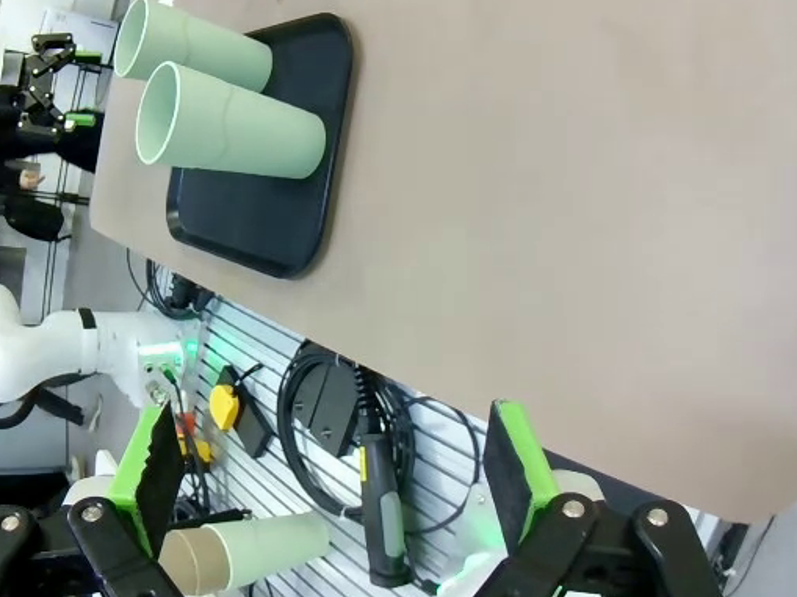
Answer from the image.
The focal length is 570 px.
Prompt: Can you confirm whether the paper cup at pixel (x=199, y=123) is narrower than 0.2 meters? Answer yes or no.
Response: Yes.

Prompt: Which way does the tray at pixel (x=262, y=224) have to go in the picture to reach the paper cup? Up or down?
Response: Up.

